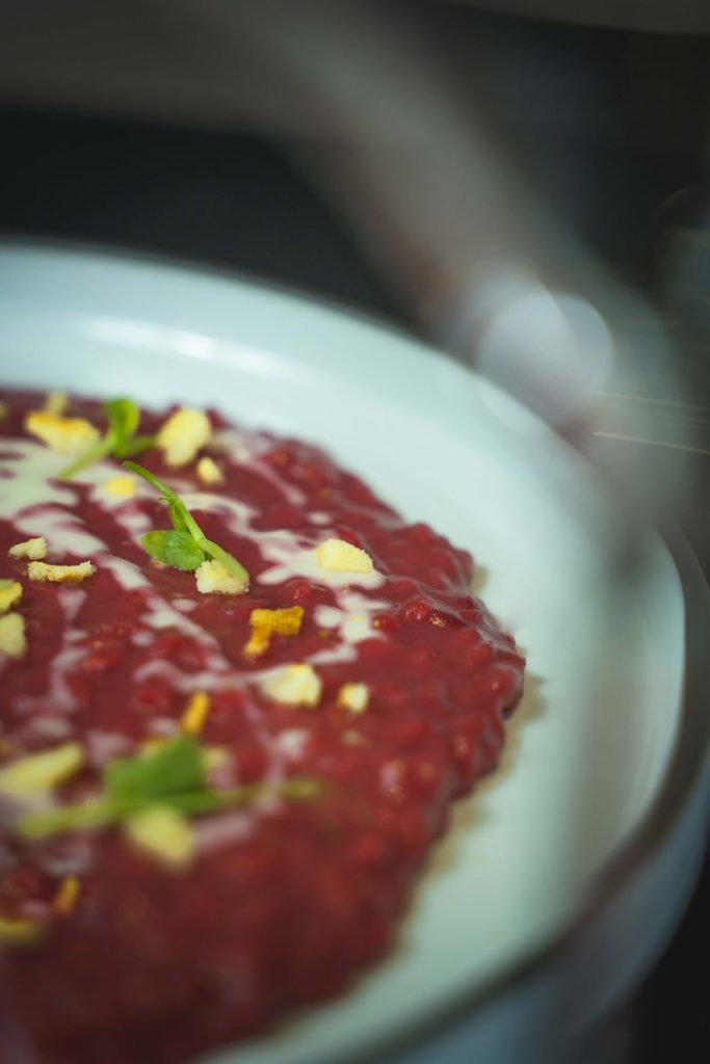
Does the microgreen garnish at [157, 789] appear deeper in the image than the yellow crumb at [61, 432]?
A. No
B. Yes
A
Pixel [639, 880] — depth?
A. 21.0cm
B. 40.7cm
A
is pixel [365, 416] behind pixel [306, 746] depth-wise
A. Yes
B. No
A
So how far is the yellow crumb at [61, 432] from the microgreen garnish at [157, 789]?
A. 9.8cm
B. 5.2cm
A
